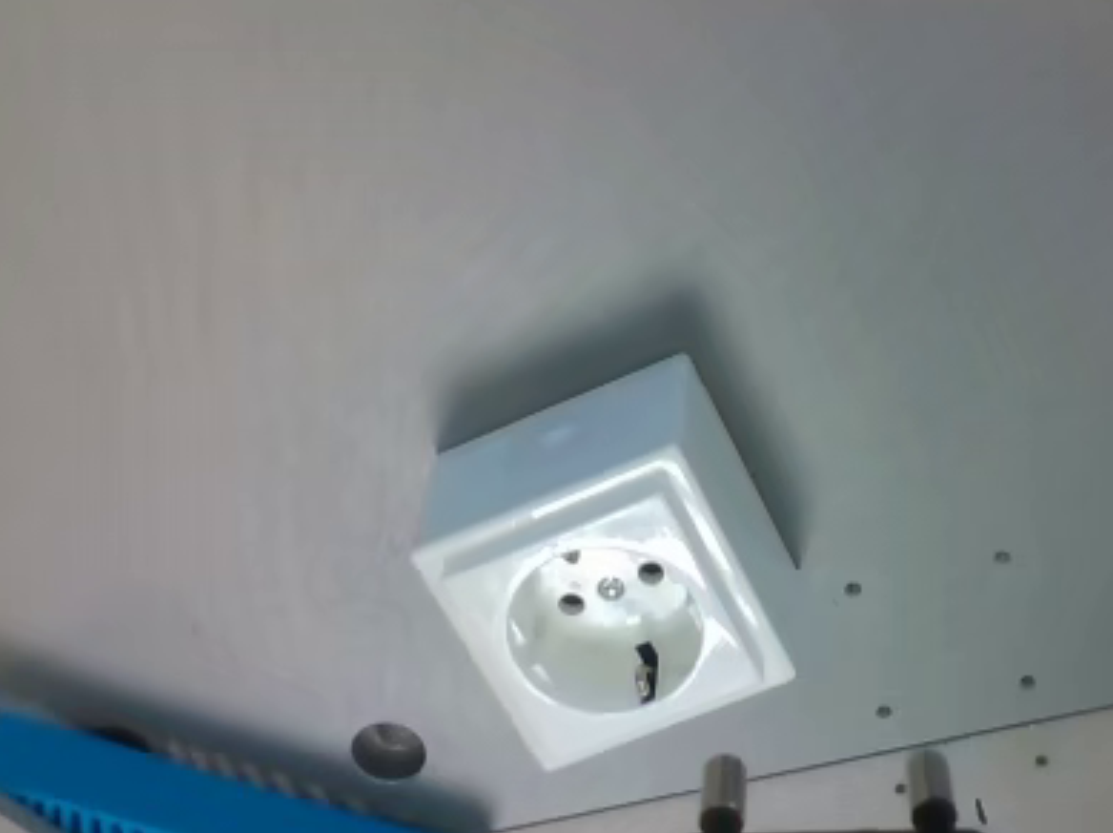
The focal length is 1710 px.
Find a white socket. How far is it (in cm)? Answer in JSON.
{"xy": [599, 545], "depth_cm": 34.9}
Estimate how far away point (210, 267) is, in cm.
36.8
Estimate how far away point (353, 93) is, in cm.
35.0
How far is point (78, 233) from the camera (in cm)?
36.4
